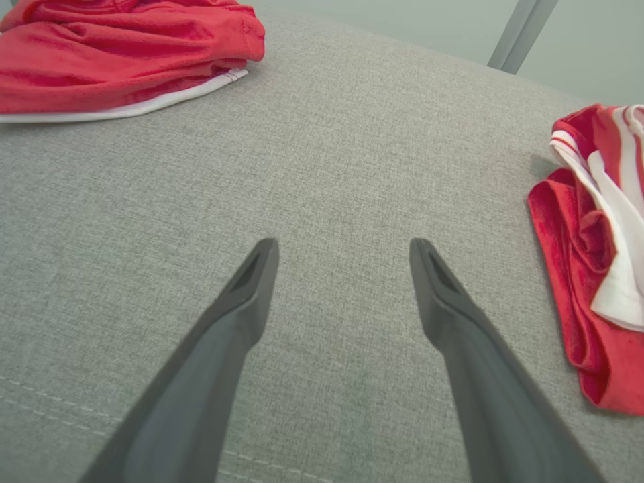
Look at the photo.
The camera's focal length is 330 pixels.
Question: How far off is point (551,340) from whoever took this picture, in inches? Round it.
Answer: 6 inches

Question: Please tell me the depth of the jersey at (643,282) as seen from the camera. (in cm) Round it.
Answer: 15 centimeters

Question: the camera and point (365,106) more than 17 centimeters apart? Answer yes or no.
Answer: yes

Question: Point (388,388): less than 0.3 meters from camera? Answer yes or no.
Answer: yes

